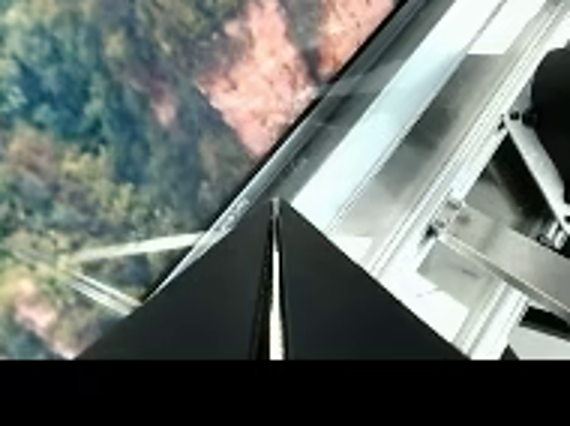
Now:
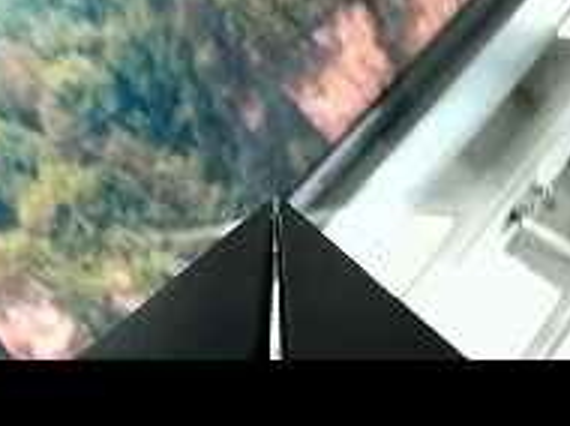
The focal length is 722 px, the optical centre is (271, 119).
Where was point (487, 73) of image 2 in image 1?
[404, 89]
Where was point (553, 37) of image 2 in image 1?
[465, 54]
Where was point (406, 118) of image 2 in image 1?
[327, 134]
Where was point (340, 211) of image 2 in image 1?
hidden
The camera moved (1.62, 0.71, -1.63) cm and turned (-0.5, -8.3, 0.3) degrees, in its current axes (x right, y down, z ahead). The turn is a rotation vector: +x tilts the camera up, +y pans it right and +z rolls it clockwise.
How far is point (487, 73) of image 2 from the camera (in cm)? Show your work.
Match in image 1: (404, 89)
Lens distortion: small
Corrected for the turn = (404, 89) rotated by (0.5, 8.3, -0.3) degrees = (516, 80)
Shift in x = 516 - 487 = 29 px
Pixels from centre = 516 - 271 = 245 px
Depth = (focal length * move right - pixels from centre * move ahead) / shift = (722 * 1.62 - 245 * (-1.63)) / 29 = (1169.64 - (-399.35)) / 29 = 1568.99 / 29 = 54.1 cm
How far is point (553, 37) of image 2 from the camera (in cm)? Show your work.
Match in image 1: (465, 54)
Lens distortion: small
Corrected for the turn = (465, 54) rotated by (0.5, 8.3, -0.3) degrees = (582, 43)
Shift in x = 582 - 553 = 29 px
Pixels from centre = 582 - 271 = 311 px
Depth = (focal length * move right - pixels from centre * move ahead) / shift = (722 * 1.62 - 311 * (-1.63)) / 29 = (1169.64 - (-506.93)) / 29 = 1676.57 / 29 = 57.8 cm
